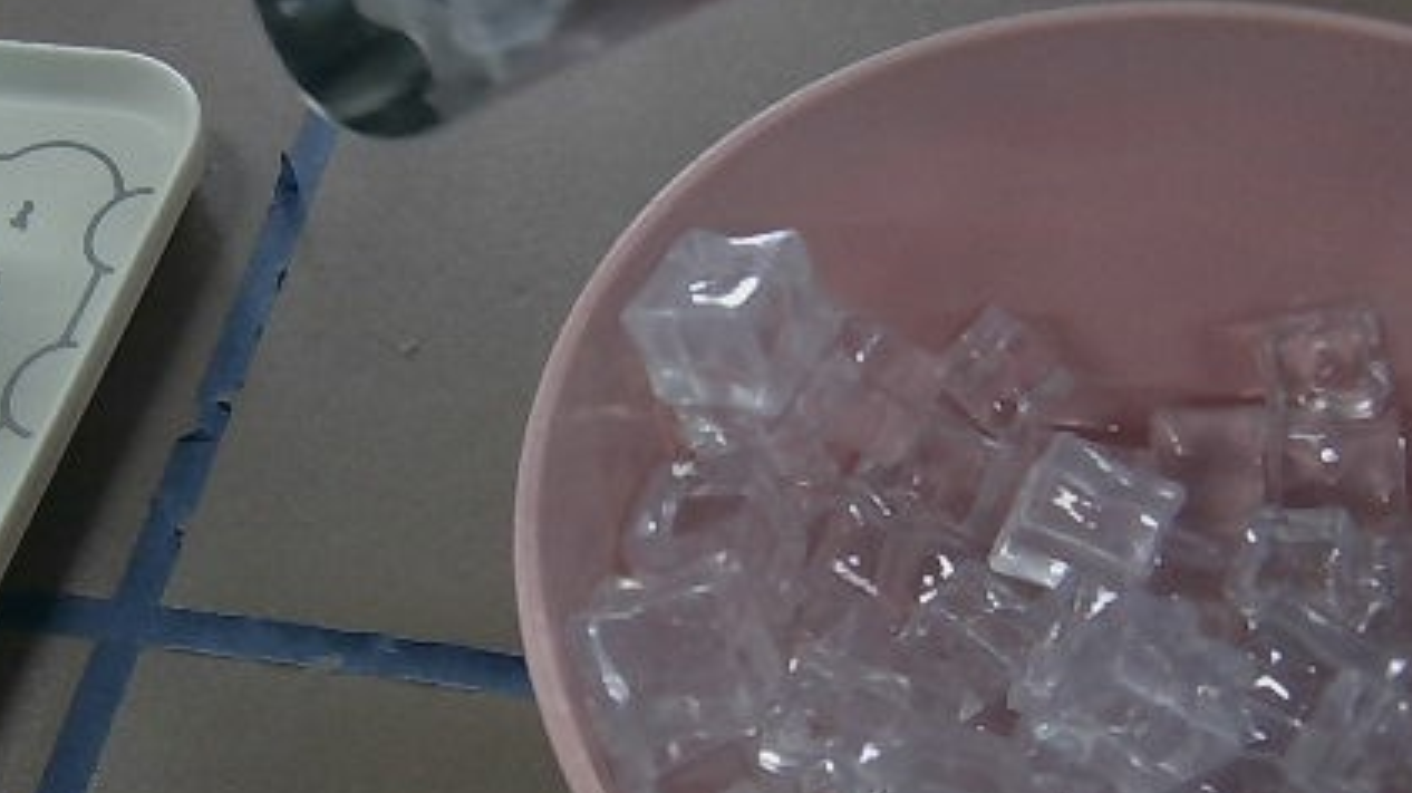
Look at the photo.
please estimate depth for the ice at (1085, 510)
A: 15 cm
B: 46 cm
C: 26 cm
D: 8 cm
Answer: C
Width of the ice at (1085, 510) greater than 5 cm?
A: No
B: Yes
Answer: A
